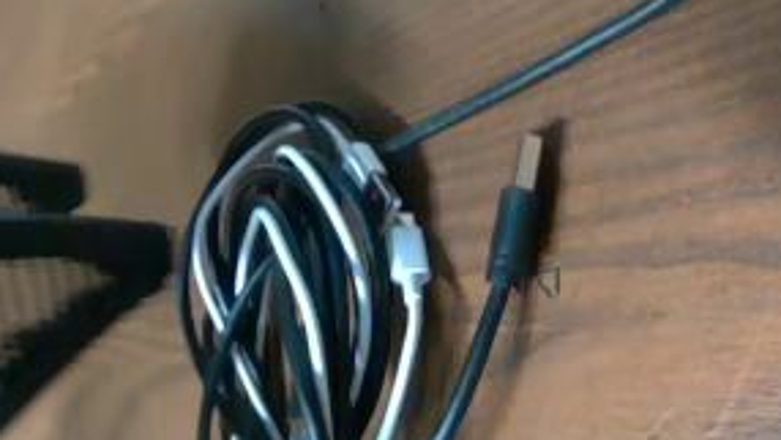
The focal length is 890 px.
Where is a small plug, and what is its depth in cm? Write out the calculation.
Location: (514, 225)
Edge pixels: (509, 285), (519, 146)
Size in pixels = √((519 - 509)² + (285 - 146)²) = 139 px
Actual size ≈ 3.3 cm
Distance from the camera = focal length × actual size / size in pixels = 890 × 3.3 / 139 = 21.1 cm
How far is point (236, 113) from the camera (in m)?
0.36
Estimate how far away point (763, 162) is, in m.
0.16
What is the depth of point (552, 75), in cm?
20.6
